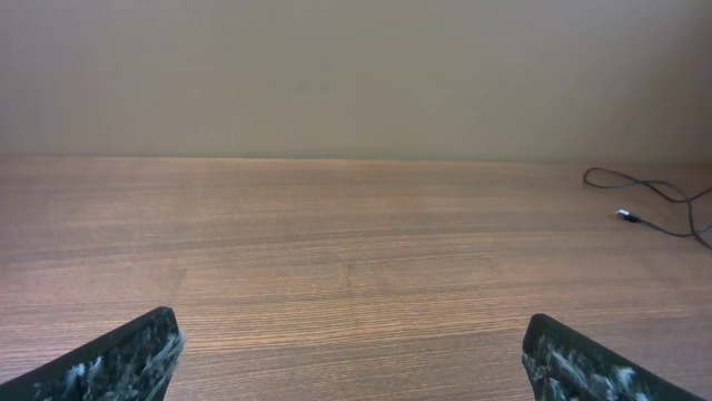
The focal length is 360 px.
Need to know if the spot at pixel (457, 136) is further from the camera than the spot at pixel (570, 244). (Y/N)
Y

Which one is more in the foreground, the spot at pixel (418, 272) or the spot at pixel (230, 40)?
The spot at pixel (418, 272), by the look of it.

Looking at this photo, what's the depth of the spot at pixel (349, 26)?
Close to 53.7 cm.

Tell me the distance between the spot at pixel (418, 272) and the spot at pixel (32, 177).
Around 52.4 cm.

